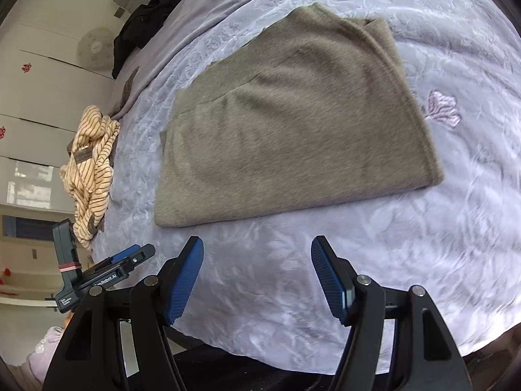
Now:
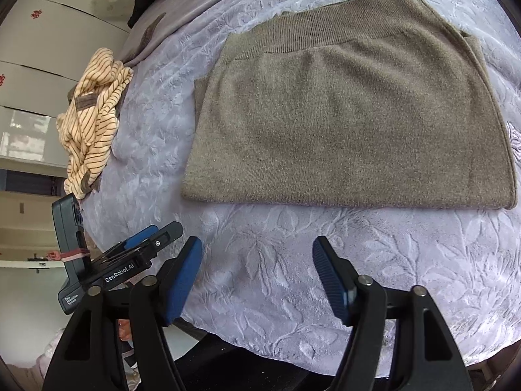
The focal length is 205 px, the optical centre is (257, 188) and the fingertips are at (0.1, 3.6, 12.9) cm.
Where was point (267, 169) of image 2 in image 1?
[204, 196]
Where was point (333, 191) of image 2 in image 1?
[241, 206]
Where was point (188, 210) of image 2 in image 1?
[165, 236]
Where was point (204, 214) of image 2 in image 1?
[173, 237]
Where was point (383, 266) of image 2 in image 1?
[282, 261]
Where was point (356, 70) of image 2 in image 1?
[257, 103]
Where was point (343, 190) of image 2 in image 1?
[247, 204]
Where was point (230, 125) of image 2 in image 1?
[181, 167]
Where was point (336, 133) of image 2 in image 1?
[242, 160]
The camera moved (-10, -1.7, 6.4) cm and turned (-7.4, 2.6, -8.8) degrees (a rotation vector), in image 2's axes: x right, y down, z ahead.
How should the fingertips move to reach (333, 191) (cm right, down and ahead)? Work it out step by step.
Same point in image 1: (241, 206)
Lens distortion: small
Corrected for the turn = (241, 206) rotated by (7.4, -2.6, 8.8) degrees = (231, 176)
Shift in x = 231 - 333 = -102 px
Pixels from centre = 231 - 257 = -26 px
Depth = (focal length · move right - pixels from centre · move ahead) / shift = (205 · (-10) - (-26) · 6.4) / (-102) = (-2050 - (-166.4)) / (-102) = -1883.6 / (-102) = 18.5 cm
Right of the camera ≈ 7.2 cm
Down from the camera ≈ 0.3 cm
Offset = (right, down, depth) - fingertips = (7.2, 0.3, 18.5) - (0.1, 3.6, 12.9) = (7.1, -3.3, 5.6) cm
Between the fingers? no
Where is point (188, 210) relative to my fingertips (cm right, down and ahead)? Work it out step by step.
Same point in image 1: (165, 236)
Lens distortion: too large to triangulate
Estimated depth ≈ 28.9 cm
Right of the camera ≈ -10.1 cm
Down from the camera ≈ 3.2 cm
Offset = (right, down, depth) - fingertips = (-10.1, 3.2, 28.9) - (0.1, 3.6, 12.9) = (-10.2, -0.4, 16.0) cm
Between the fingers? no
